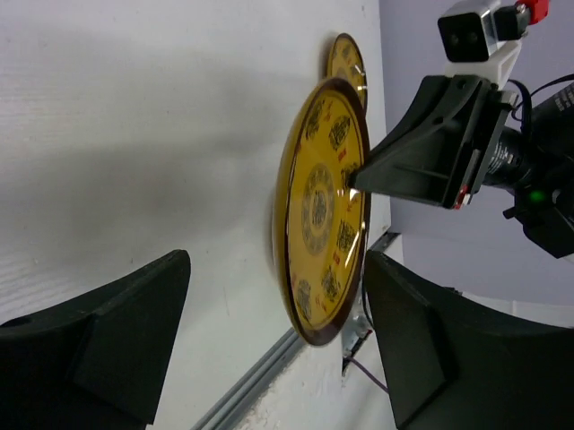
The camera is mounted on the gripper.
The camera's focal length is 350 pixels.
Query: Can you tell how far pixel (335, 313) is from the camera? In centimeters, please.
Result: Approximately 23.2 cm.
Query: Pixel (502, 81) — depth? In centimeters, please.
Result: Estimated at 26.5 cm.
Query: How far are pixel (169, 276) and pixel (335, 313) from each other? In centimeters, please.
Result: ~13.7 cm
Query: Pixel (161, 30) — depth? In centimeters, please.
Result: Somewhere near 25.9 cm.
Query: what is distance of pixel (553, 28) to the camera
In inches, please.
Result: Approximately 23.6 in.
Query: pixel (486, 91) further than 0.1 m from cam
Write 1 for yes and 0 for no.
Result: 1
